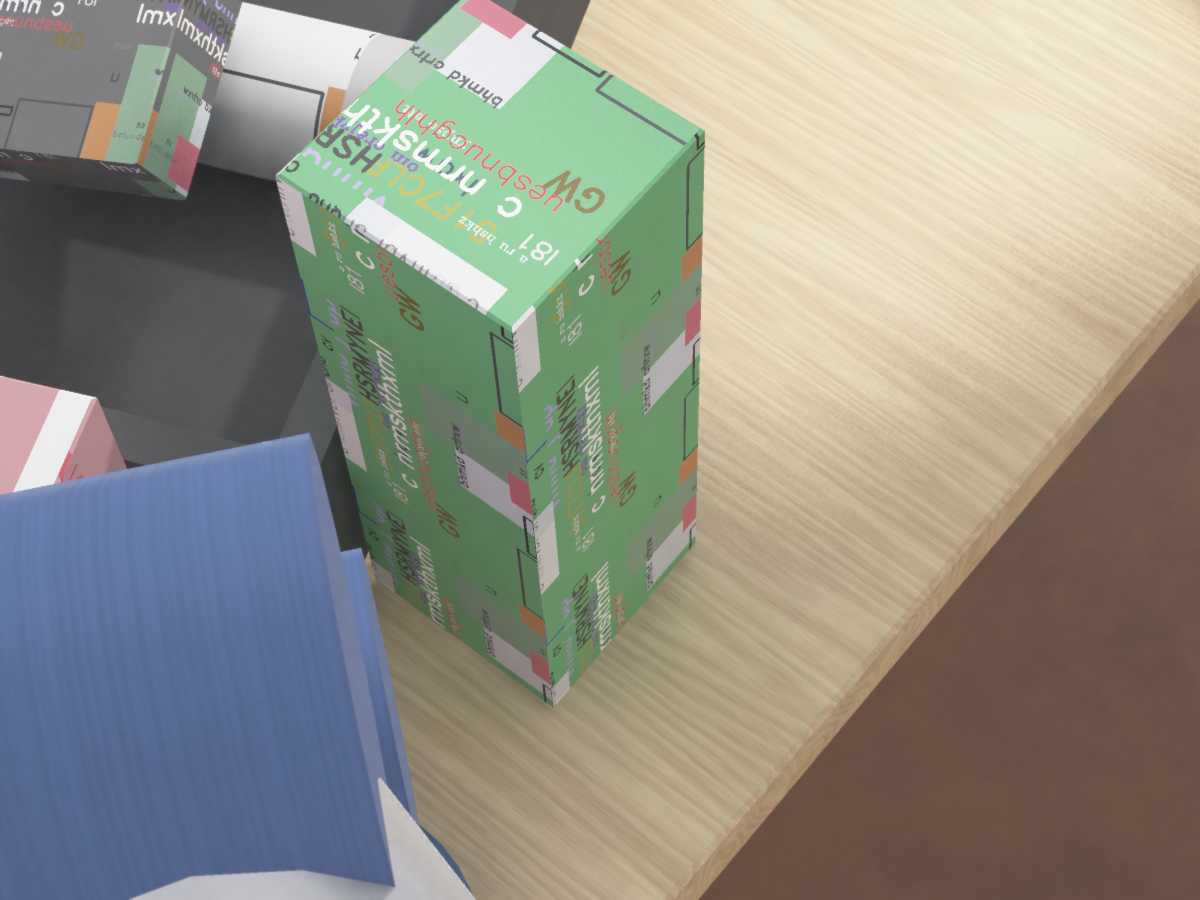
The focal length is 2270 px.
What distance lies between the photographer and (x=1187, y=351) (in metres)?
1.427

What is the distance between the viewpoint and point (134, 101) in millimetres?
668

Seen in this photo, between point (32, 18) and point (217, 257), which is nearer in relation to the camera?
point (32, 18)

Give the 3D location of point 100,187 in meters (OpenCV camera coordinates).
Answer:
(-0.154, -0.081, 0.698)

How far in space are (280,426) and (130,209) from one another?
10.1 cm

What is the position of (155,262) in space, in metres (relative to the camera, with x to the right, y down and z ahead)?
(-0.144, -0.061, 0.736)

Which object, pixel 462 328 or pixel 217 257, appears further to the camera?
pixel 217 257

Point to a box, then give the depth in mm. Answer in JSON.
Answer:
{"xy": [510, 335], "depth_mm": 485}

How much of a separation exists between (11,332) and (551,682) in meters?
0.219

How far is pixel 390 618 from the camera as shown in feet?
2.208

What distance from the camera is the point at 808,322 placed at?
2.366ft

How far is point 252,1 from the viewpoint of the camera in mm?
790

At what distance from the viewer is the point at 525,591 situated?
0.598 metres

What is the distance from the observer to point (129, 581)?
0.962 feet

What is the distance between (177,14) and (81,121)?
4.3 centimetres

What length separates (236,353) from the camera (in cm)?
71.7

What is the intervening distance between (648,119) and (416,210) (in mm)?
57
